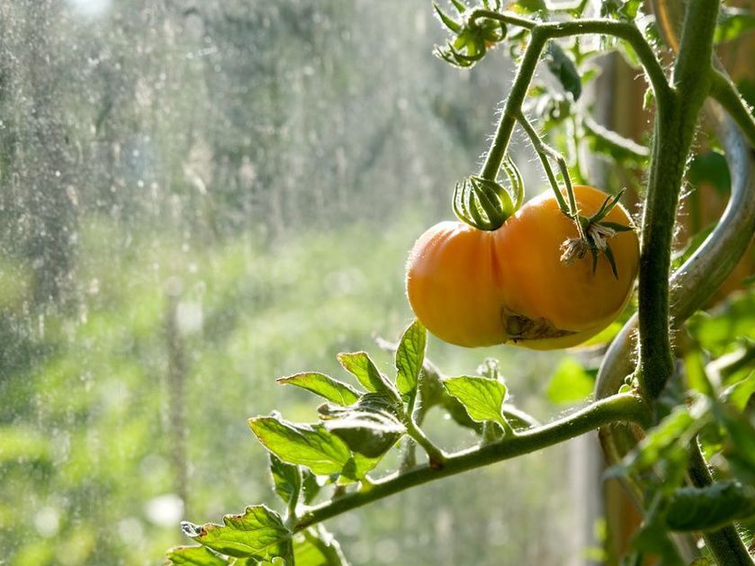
Prompt: Estimate the true distance between the curved metal support rod located at (729, 136) and the hairy green stem located at (676, 160). [cm] No need to be exact.
Response: About 13 centimetres.

Prompt: What's your best estimate of how long the ripening orange tomato located at (525, 276) is in cm? No need to be exact.
Response: About 8 centimetres.

